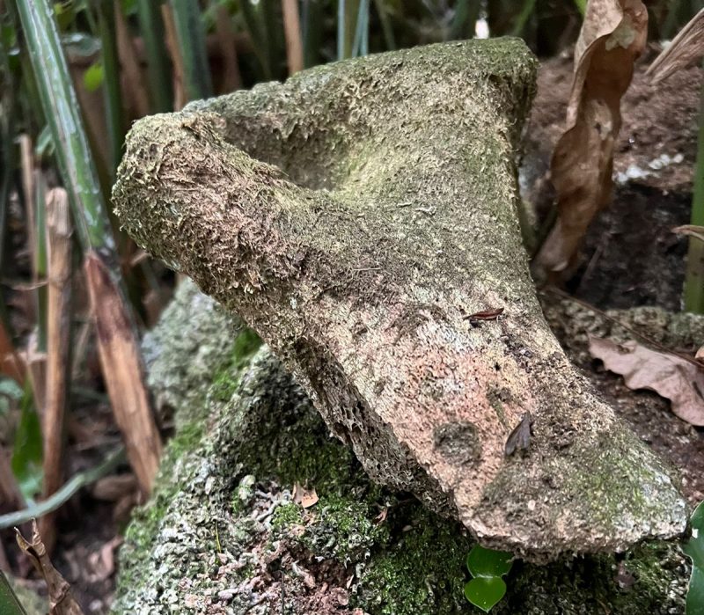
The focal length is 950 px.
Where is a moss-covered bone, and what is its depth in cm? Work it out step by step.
Location: (399, 286)
Endpoints: (237, 92), (624, 545)
Span in pixels = √((624 − 237)² + (545 − 92)²) = 596 px
Physical span ≈ 28.0 cm
Depth = focal length × physical span ÷ span in pixels = 950 × 28.0 ÷ 596 = 44.6 cm
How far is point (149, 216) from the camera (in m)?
0.458
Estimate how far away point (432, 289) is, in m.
0.441
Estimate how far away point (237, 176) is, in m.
0.454
